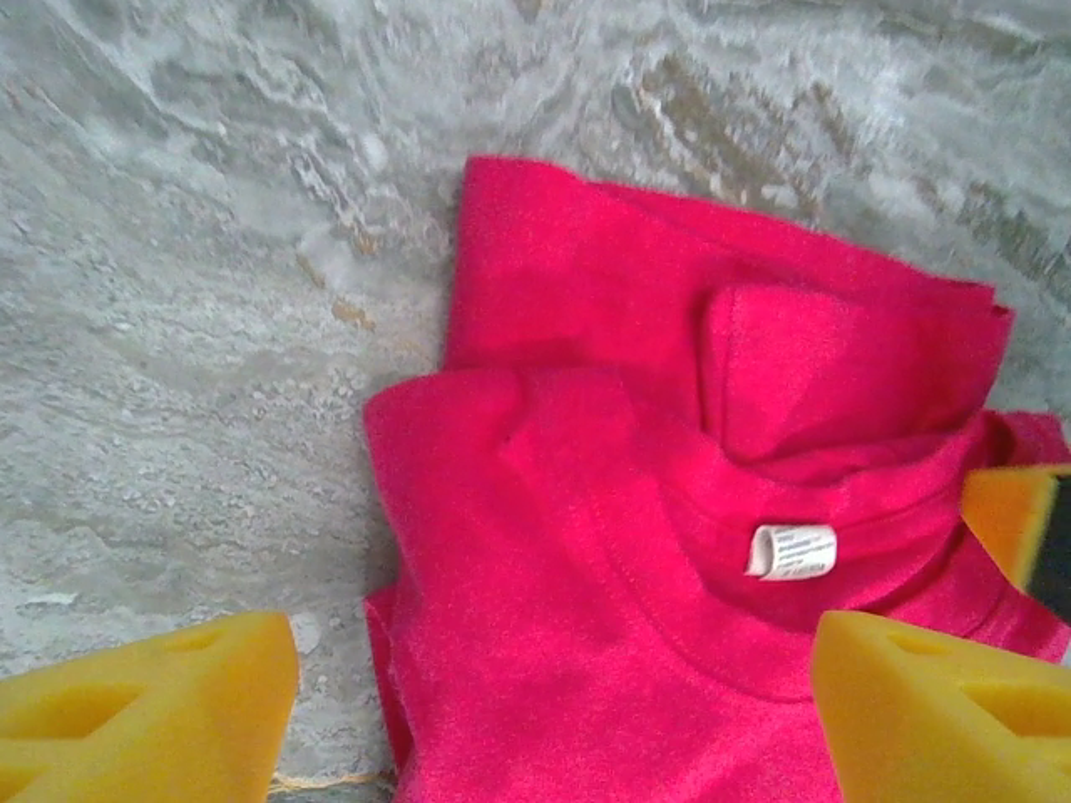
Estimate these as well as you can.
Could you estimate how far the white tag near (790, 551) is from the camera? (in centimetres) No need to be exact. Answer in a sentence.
Relative to the camera, the white tag near (790, 551) sits at a depth of 20 cm.
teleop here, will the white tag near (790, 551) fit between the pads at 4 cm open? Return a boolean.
true
